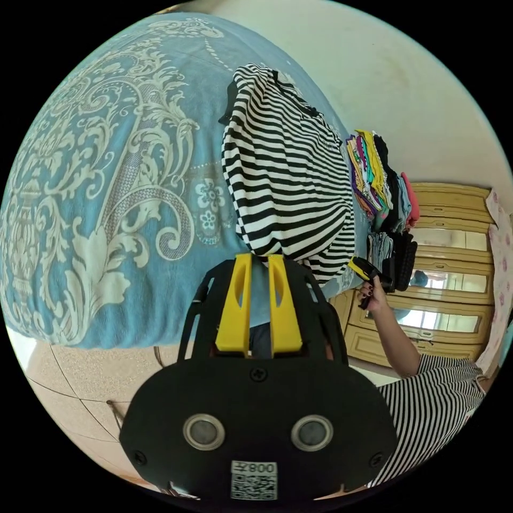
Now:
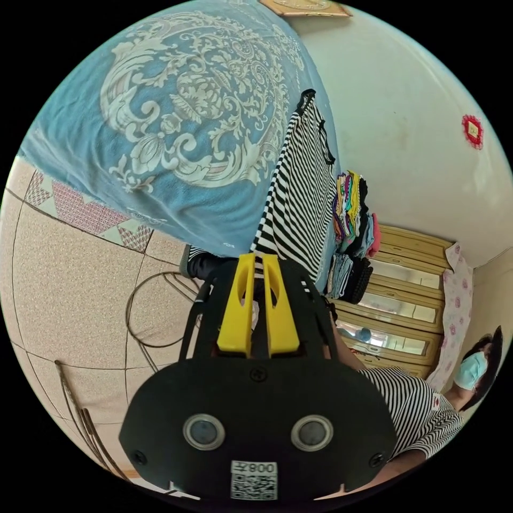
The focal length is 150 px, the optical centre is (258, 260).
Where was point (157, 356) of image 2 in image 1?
hidden
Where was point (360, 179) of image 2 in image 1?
[375, 137]
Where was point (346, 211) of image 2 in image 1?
[369, 183]
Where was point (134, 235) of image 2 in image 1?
hidden
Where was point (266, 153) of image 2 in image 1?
[130, 219]
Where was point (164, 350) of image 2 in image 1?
hidden
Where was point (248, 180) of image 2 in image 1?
[107, 306]
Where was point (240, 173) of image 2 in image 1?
[93, 308]
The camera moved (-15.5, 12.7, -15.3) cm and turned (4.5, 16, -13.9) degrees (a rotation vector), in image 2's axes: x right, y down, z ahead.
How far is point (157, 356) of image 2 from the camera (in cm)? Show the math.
Match in image 1: hidden, so can't triangulate
Depth ≈ 70.8 cm
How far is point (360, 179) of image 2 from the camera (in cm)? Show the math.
Match in image 1: (375, 137)
Lens distortion: too large to triangulate
Depth ≈ 87.7 cm
